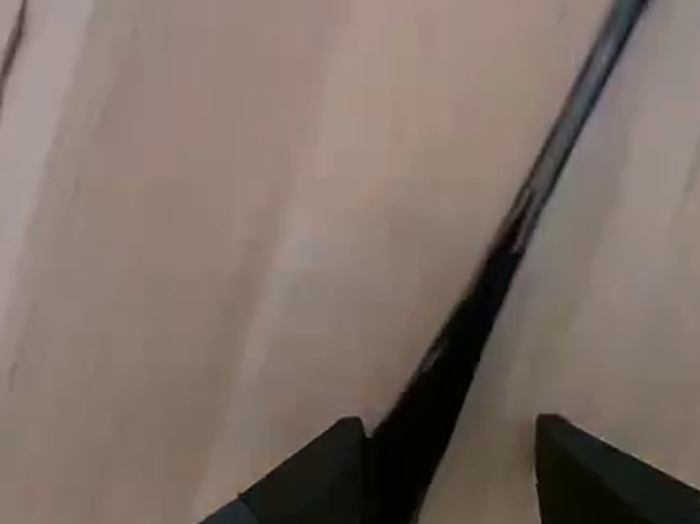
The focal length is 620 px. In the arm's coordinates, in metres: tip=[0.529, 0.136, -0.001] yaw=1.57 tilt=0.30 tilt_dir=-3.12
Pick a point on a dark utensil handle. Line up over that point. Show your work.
Dark utensil handle: pixel (444, 377)
Going straight down, the gripper lands at: (450, 452)
Gap right in the image ≈ -0.002 m
Gap up in the image ≈ 0.015 m
Image right, in the arm's axes = (cos(yaw), sin(yaw)) = (cos(1.57), sin(1.57)) = (0.001, 1.000)
Image up, in the arm's axes = (-sin(yaw), cos(yaw)) = (-1.000, 0.001)
Move = gap right × image right + gap up × image up = -0.002 × (0.001, 1.000) + 0.015 × (-1.000, 0.001) = (-0.015, -0.002) m
Target = tip + move = (0.529, 0.136) + (-0.015, -0.002) = (0.514, 0.134) m
Length of the move = √((-0.015)² + (-0.002)²) = 0.015 m
Lined up already (within 0.02 m)? 0.015 < 0.02, so yes
